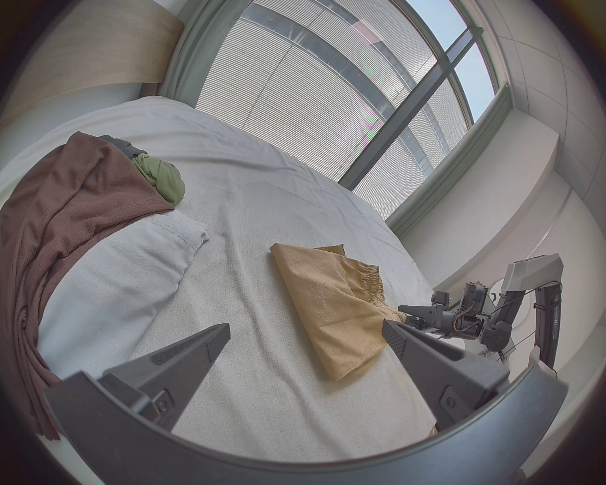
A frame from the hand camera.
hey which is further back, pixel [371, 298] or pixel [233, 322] The more distant is pixel [371, 298].
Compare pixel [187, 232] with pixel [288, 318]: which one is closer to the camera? Looks like pixel [187, 232].
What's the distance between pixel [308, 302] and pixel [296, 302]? I get 0.8 inches.
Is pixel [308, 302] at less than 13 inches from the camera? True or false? True
